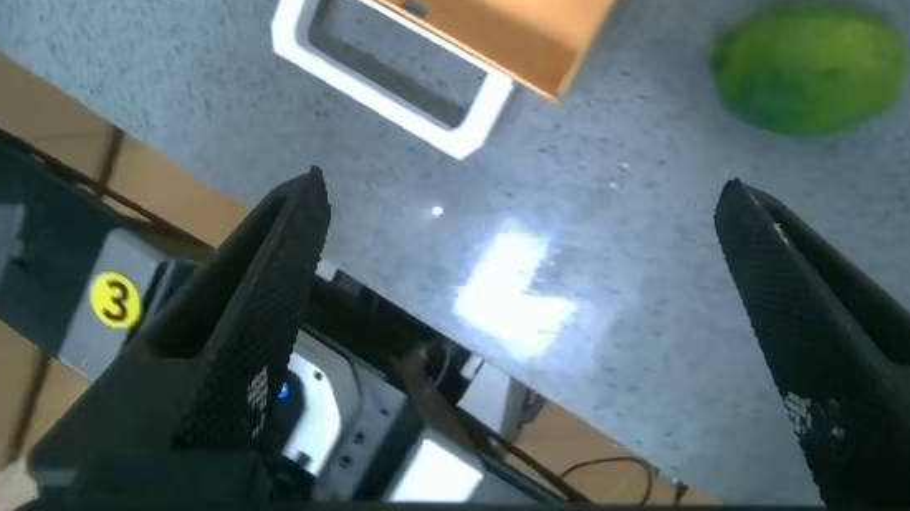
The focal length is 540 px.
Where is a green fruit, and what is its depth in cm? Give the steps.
Pixel: (811, 68)
Edges: (809, 0), (809, 136)
Apparent size = 136 - 0 = 136 px
Physical size ~ 6.1 cm
Distance = focal length * physical size / apparent size = 540 * 6.1 / 136 = 24.2 cm
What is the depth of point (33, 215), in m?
0.459
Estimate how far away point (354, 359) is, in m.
0.443
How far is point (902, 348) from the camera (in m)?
0.077
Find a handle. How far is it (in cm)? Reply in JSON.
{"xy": [389, 65], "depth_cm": 34.0}
